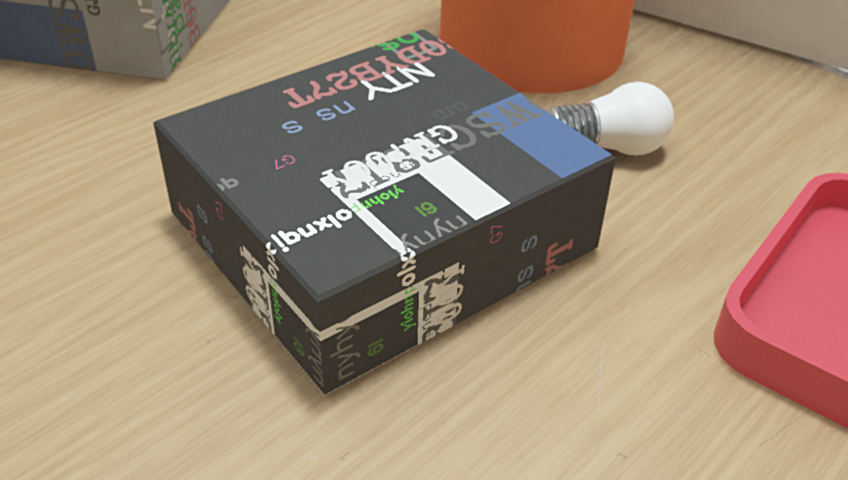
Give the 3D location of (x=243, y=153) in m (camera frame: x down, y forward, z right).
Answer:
(-0.019, 0.200, -0.040)

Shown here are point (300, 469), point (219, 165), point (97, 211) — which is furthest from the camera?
point (97, 211)

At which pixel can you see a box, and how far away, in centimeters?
[381,198], 18.9 centimeters

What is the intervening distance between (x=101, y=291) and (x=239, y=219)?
0.045m

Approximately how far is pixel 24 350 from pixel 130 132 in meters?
0.081

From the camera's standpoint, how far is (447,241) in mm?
182

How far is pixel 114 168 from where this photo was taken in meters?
0.242

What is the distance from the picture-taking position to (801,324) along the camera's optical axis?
200mm

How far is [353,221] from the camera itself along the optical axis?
18.4cm

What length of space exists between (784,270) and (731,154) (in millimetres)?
50

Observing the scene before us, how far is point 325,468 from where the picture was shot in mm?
173

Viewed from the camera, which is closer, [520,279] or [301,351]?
[301,351]

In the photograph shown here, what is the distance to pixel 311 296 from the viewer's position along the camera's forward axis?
6.64 inches

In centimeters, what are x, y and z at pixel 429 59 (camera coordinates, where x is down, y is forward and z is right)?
(-4.6, 23.2, 0.1)

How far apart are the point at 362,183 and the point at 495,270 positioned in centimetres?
3.5

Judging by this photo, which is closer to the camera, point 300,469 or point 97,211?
point 300,469

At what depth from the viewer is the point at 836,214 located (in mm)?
229

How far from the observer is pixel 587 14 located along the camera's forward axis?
10.22 inches
